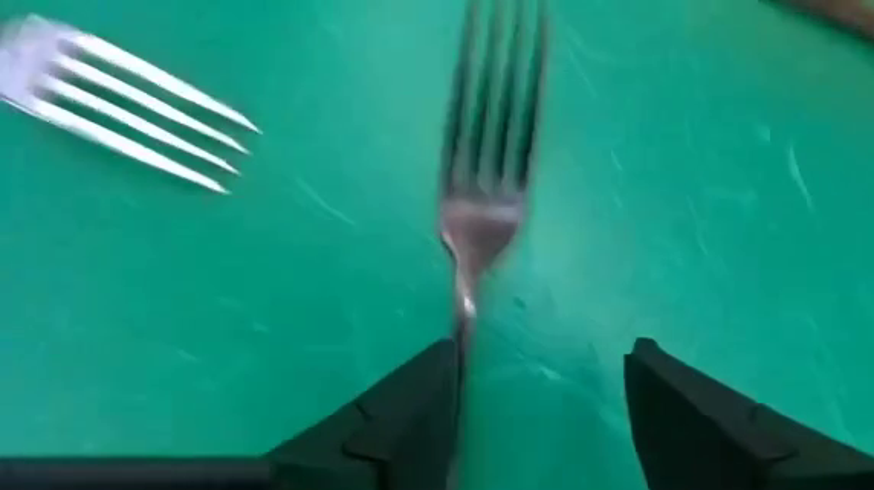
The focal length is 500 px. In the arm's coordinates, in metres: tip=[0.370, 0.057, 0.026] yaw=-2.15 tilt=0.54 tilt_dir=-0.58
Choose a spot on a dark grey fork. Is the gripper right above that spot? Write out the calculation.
Dark grey fork: pixel (477, 229)
Spot straight below the gripper: (529, 364)
Offset right in the image ≈ -0.016 m
Offset up in the image ≈ 0.039 m
Image right, in the arm's axes = (cos(yaw), sin(yaw)) = (cos(-2.15), sin(-2.15)) = (-0.547, -0.837)
Image up, in the arm's axes = (-sin(yaw), cos(yaw)) = (0.837, -0.547)
Move = offset right × image right + offset up × image up = -0.016 × (-0.547, -0.837) + 0.039 × (0.837, -0.547) = (0.041, -0.008) m
New position = tip + move = (0.370, 0.057) + (0.041, -0.008) = (0.411, 0.049) m
Distance to move = √(0.041² + (-0.008)²) = 0.042 m
Lined up (within 0.02 m)? 0.042 ≥ 0.02, so no
